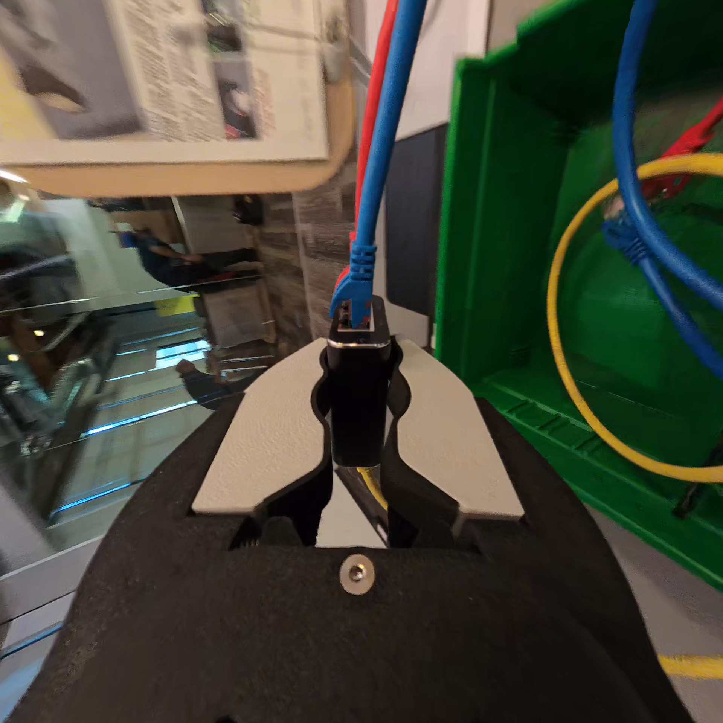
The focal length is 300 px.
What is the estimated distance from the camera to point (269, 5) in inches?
6.81

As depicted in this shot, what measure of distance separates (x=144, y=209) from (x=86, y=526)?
4.34 metres

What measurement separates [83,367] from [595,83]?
21.476 feet

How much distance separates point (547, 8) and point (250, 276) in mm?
4475

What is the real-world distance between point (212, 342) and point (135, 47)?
16.922 ft

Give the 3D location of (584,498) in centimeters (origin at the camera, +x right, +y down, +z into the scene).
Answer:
(11.8, 7.3, 16.1)

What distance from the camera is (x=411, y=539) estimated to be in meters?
0.25

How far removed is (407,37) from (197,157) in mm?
189

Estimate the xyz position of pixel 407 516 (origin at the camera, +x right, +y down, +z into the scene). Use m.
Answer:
(0.011, 0.037, 0.073)

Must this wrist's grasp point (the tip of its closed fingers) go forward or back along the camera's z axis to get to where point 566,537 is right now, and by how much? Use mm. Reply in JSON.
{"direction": "back", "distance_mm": 85}

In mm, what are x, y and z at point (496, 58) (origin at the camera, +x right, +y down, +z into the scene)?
(67, -150, 150)

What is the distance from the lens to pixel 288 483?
0.07m

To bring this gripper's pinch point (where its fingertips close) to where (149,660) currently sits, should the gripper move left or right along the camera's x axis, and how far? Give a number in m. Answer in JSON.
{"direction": "left", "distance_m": 0.027}

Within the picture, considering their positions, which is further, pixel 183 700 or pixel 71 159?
pixel 71 159

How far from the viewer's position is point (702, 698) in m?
0.23

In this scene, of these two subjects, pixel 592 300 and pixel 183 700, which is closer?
pixel 183 700

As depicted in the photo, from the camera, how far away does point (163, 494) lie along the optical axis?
0.06 metres

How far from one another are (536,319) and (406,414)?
0.23m

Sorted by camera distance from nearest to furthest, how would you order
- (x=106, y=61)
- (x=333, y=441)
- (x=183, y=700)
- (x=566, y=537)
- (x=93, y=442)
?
(x=183, y=700), (x=566, y=537), (x=333, y=441), (x=106, y=61), (x=93, y=442)

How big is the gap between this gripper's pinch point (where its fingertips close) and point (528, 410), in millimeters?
153

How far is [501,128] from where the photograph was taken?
0.593 feet

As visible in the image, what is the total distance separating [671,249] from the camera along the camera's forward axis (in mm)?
107

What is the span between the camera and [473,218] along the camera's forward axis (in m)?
0.20

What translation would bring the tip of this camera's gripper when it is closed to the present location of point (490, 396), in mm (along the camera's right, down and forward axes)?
(104, 36, 97)

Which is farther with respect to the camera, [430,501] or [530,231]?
[530,231]

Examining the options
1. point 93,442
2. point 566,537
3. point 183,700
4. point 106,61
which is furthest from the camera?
point 93,442

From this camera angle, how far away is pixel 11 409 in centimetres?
296.1
